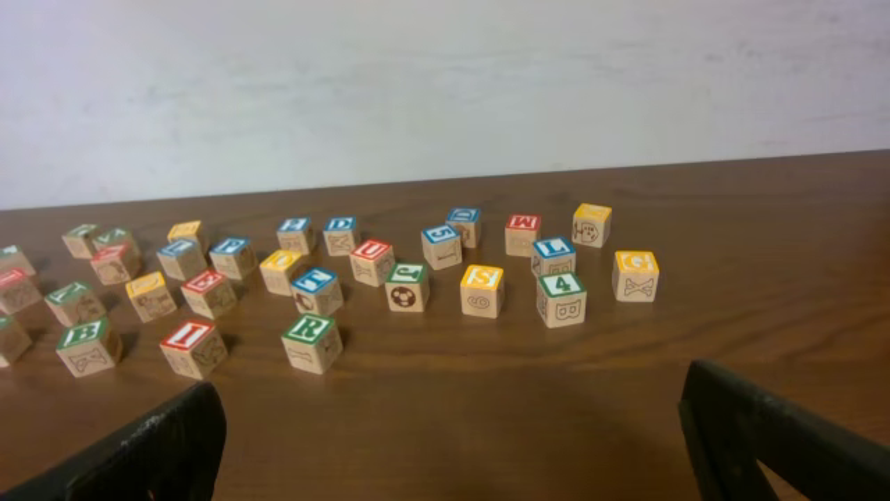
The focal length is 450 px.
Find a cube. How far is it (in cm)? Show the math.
Location: (192, 347)
Opposite edges: (172, 368), (218, 330)
Apparent span = √((218 − 172)² + (368 − 330)²) = 60 px
True span ≈ 4.4 cm
Distance = focal length × true span / apparent span = 450 × 4.4 / 60 = 33.0 cm
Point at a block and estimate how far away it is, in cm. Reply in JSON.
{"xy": [313, 345], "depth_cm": 31.8}
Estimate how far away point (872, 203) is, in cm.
46.0
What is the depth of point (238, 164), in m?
0.628
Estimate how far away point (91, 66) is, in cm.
56.5
